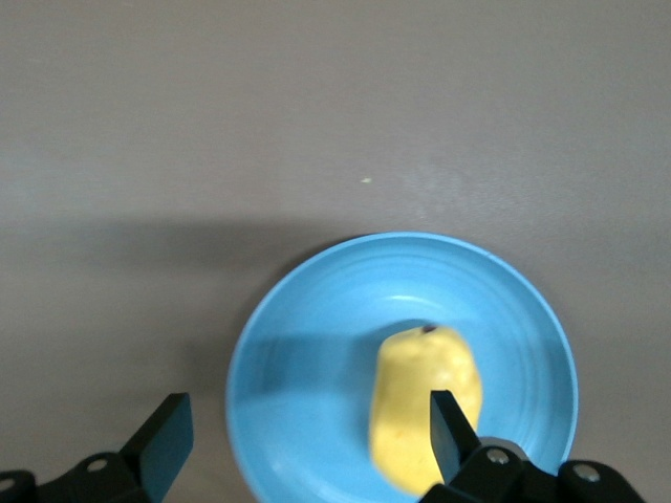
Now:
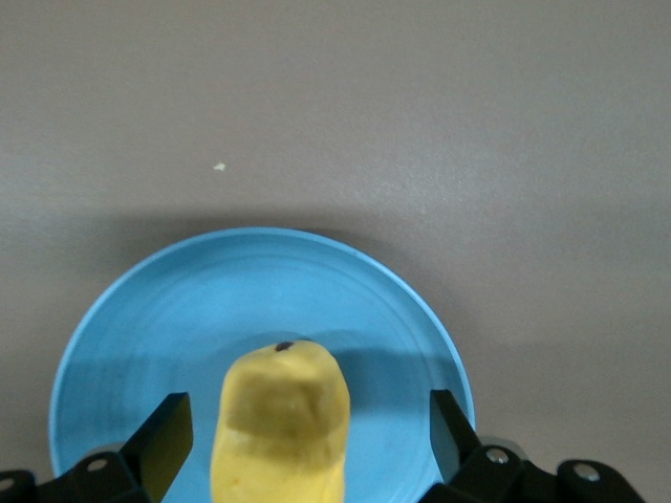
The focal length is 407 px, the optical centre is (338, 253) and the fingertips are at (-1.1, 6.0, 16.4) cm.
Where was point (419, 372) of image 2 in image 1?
[524, 356]
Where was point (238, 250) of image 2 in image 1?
[385, 250]
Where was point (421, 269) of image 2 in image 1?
[529, 271]
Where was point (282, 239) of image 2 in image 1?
[424, 241]
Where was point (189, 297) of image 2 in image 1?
[342, 287]
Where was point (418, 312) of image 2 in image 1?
[532, 306]
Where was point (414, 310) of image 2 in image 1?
[528, 304]
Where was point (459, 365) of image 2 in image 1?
[568, 350]
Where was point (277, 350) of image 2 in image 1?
[424, 331]
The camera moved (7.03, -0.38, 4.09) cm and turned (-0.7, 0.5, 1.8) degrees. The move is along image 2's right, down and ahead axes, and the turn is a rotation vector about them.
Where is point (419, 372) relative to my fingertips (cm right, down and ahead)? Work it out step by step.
Match in image 1: (524, 356)
Lens distortion: small
With the camera's turn undone = (524, 356) rotated by (0.7, -0.5, -1.8) degrees = (522, 345)
Shift in x = 522 - 419 = 103 px
Pixels from centre = 522 - 338 = 184 px
Depth = (focal length * move right - pixels from centre * move ahead) / shift = (407 * 7.03 - 184 * 4.09) / 103 = (2861.21 - 752.56) / 103 = 2108.65 / 103 = 20.5 cm
Right of the camera = (x - centre x) * depth / focal length = (419 - 338) * 20.5 / 407 = 4.1 cm
Down from the camera = (y - centre y) * depth / focal length = (372 - 253) * 20.5 / 407 = 6.0 cm
From the fingertips = (right, down, depth) - fingertips = (4.1, 6.0, 20.5) - (-1.1, 6.0, 16.4) = (5.2, 0.0, 4.1) cm
Is that point where the fingertips would close? no
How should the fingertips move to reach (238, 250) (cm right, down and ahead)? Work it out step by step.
Match in image 1: (385, 250)
Lens distortion: small
With the camera's turn undone = (385, 250) rotated by (0.7, -0.5, -1.8) degrees = (381, 244)
Shift in x = 381 - 238 = 143 px
Pixels from centre = 381 - 338 = 43 px
Depth = (focal length * move right - pixels from centre * move ahead) / shift = (407 * 7.03 - 43 * 4.09) / 143 = (2861.21 - 175.87) / 143 = 2685.34 / 143 = 18.8 cm
Right of the camera = (x - centre x) * depth / focal length = (238 - 338) * 18.8 / 407 = -4.6 cm
Down from the camera = (y - centre y) * depth / focal length = (250 - 253) * 18.8 / 407 = -0.1 cm
From the fingertips = (right, down, depth) - fingertips = (-4.6, -0.1, 18.8) - (-1.1, 6.0, 16.4) = (-3.5, -6.1, 2.4) cm
Is that point where the fingertips would close? no
